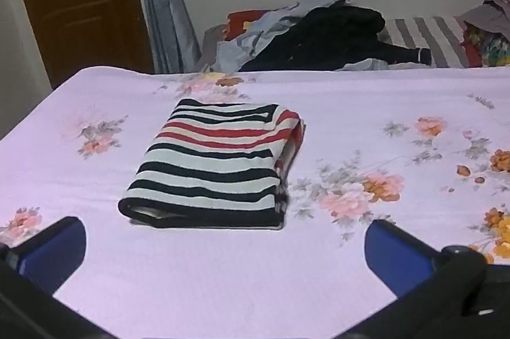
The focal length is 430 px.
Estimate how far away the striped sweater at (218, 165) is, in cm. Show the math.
Physical size ≈ 20.7 cm
Edges: (143, 161), (286, 170)
Size in the image = √((286 - 143)² + (170 - 161)²) = 143 px
Depth = focal length × physical size / size in the image = 430 × 20.7 / 143 = 62.2 cm
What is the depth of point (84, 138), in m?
0.814
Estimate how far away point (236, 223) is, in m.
0.550
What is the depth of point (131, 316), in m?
0.451
